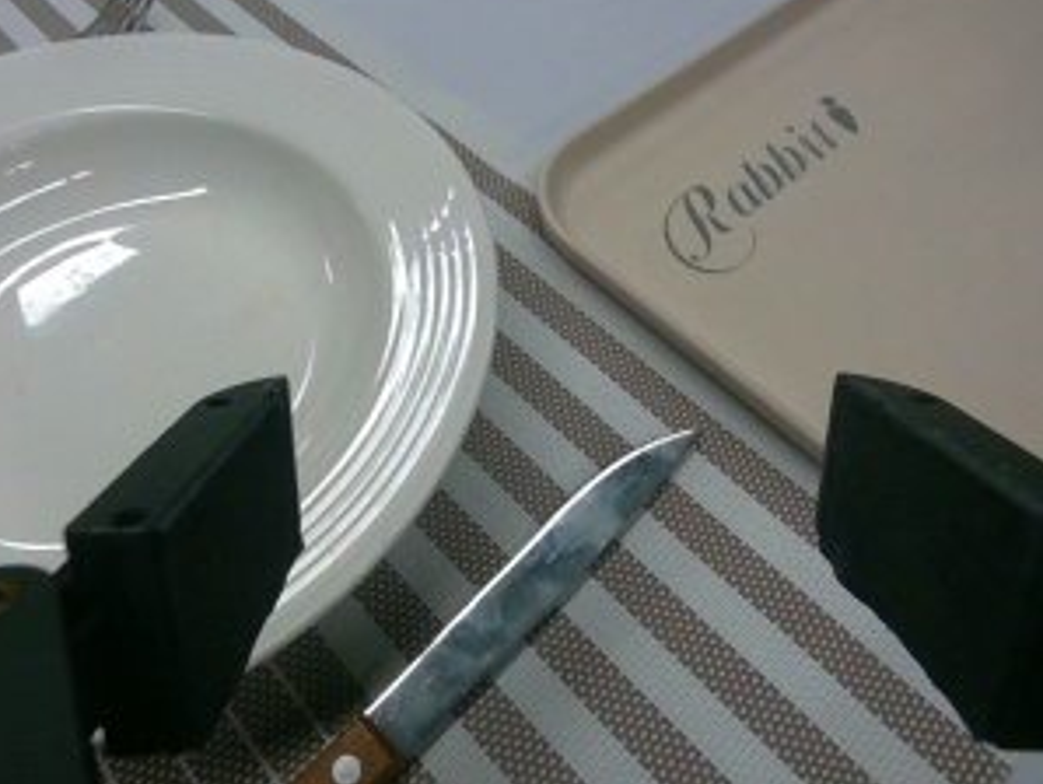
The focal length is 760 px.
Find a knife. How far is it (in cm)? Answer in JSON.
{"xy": [393, 729], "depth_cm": 16.3}
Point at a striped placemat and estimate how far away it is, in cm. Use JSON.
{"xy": [715, 673], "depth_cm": 17.2}
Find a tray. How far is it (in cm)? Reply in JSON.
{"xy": [915, 197], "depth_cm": 25.2}
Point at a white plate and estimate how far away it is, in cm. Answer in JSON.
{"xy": [127, 222], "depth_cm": 23.7}
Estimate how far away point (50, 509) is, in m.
0.19
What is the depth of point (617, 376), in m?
0.22
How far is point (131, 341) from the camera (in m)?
0.22
